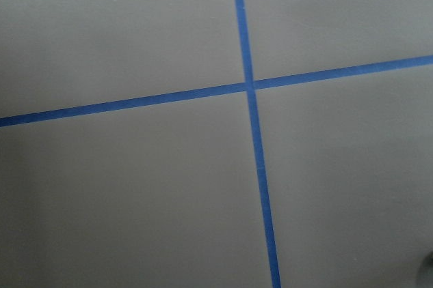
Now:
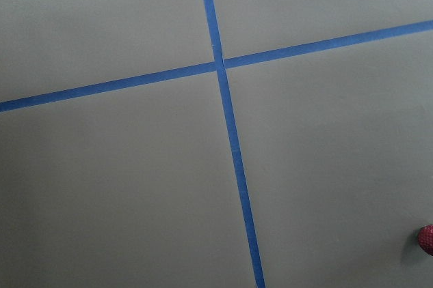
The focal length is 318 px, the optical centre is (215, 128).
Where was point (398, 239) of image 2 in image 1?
[414, 260]
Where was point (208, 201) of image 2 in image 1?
[231, 215]
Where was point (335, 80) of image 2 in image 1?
[360, 105]
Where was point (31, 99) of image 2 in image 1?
[68, 110]
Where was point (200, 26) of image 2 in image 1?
[232, 48]
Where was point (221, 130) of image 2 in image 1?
[247, 147]
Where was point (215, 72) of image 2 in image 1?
[244, 92]
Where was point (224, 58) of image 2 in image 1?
[254, 79]
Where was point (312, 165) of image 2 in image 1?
[334, 185]
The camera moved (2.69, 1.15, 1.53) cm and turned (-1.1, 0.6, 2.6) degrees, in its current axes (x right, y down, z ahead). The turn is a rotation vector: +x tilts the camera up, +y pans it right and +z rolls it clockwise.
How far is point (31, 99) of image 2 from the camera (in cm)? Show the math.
In image 1: (68, 110)
Lens distortion: small
Corrected for the turn = (68, 110) rotated by (1.1, -0.6, -2.6) degrees = (63, 111)
Parallax in x = 63 − 31 = 32 px
Pixels from centre = 63 − 215 = -152 px
Depth = (focal length × move right − pixels from centre × move ahead) ÷ parallax = (318 × 2.69 − (-152) × 1.53) ÷ 32 = (855.42 − (-232.56)) ÷ 32 = 1087.98 ÷ 32 = 34.0 cm
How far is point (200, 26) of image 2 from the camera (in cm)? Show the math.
In image 1: (232, 48)
Lens distortion: small
Corrected for the turn = (232, 48) rotated by (1.1, -0.6, -2.6) degrees = (225, 41)
Parallax in x = 225 − 200 = 25 px
Pixels from centre = 225 − 215 = 10 px
Depth = (focal length × move right − pixels from centre × move ahead) ÷ parallax = (318 × 2.69 − 10 × 1.53) ÷ 25 = (855.42 − 15.3) ÷ 25 = 840.12 ÷ 25 = 33.6 cm
